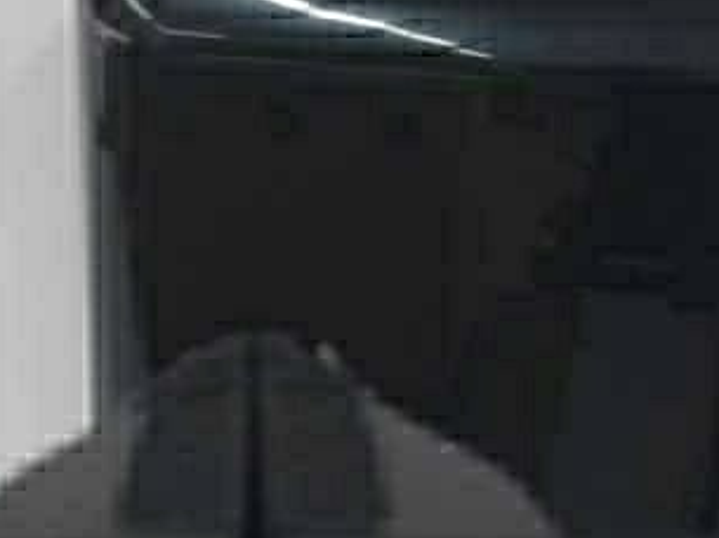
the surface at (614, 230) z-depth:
0.552 meters
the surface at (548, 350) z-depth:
0.570 meters
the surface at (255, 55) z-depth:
0.562 meters
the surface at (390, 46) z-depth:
0.551 meters
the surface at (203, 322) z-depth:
0.597 meters
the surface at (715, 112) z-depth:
0.535 meters
